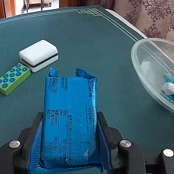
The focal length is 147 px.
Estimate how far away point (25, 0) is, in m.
2.73
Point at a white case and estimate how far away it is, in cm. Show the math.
Location: (39, 56)
Opposite edges: (23, 64), (55, 46)
Span in pixels = sqrt((55 - 23)^2 + (64 - 46)^2) = 37 px
Real span: about 6.8 cm
Depth = focal length * real span / span in pixels = 147 * 6.8 / 37 = 27.0 cm
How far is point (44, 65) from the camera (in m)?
0.26
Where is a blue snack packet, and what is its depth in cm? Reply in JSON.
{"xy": [70, 115], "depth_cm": 10.7}
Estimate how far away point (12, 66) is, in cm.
26.9
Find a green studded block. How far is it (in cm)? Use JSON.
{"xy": [12, 82], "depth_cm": 22.0}
